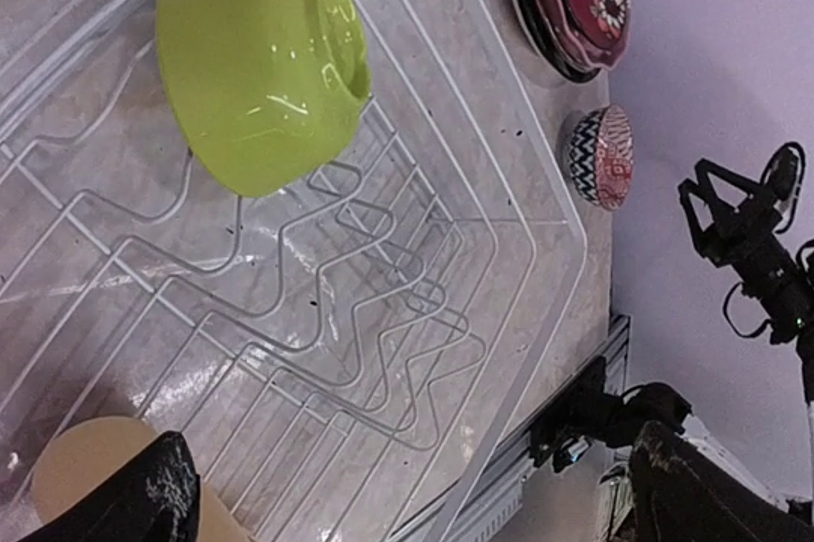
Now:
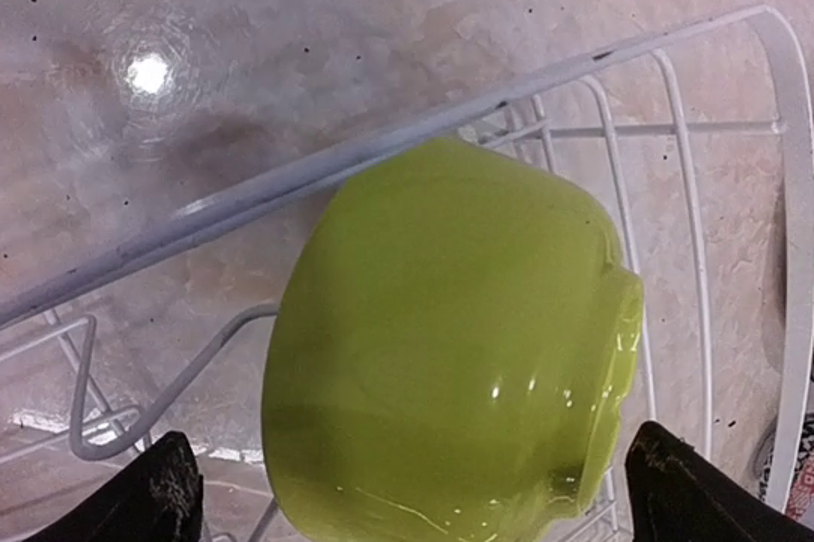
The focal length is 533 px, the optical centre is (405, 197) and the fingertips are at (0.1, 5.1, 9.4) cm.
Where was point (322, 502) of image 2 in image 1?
[211, 112]
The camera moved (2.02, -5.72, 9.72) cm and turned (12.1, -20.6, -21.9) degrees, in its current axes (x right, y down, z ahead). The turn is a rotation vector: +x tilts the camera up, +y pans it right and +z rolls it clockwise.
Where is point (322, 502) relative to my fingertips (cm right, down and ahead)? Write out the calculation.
In image 1: (211, 112)
Lens distortion: too large to triangulate
Depth ~ 8.8 cm
Right of the camera ~ -1.6 cm
Down from the camera ~ 5.7 cm
From the fingertips = (right, down, depth) - fingertips = (-1.6, 5.7, 8.8) - (0.1, 5.1, 9.4) = (-1.7, 0.6, -0.6) cm
Between the fingers? yes
